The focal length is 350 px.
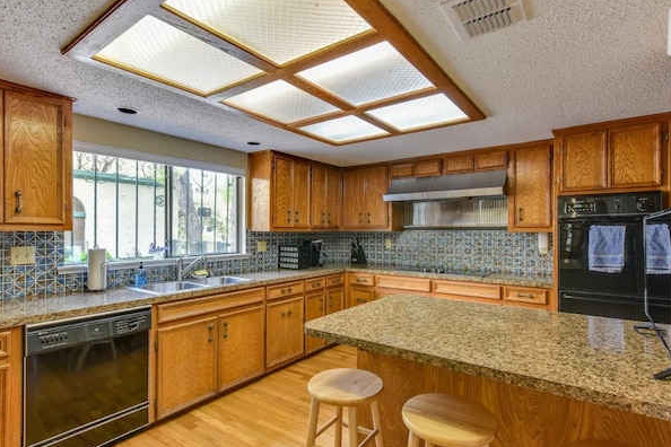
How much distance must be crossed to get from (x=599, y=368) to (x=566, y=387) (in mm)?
215

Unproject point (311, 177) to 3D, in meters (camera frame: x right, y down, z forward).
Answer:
(-0.29, -0.55, 4.27)

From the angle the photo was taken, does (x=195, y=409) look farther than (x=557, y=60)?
Yes

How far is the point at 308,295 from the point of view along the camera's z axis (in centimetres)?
377

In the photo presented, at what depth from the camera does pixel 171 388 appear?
2500mm

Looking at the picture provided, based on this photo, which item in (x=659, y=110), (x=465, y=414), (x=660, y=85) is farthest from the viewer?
(x=659, y=110)

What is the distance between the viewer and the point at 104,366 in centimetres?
216

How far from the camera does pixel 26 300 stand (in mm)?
2247

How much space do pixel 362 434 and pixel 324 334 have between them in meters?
0.66

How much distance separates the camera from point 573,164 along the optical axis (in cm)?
292

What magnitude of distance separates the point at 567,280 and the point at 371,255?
2.44 m

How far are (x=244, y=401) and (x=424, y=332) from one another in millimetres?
1908

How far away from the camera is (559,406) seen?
1.35 meters

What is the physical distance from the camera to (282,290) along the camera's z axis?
3451 millimetres

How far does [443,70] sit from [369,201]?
271 centimetres

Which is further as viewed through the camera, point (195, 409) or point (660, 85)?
point (195, 409)

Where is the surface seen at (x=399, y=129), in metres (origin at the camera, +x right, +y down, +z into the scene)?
(0.53, -0.78, 2.89)

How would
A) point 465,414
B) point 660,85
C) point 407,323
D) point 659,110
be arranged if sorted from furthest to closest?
point 659,110 > point 660,85 > point 407,323 > point 465,414

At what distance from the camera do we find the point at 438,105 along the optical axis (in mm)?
2373

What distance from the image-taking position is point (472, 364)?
1173mm

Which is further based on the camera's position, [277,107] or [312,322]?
[277,107]

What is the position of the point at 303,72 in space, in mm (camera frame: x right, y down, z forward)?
(-168, -789, 1847)

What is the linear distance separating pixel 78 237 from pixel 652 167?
173 inches
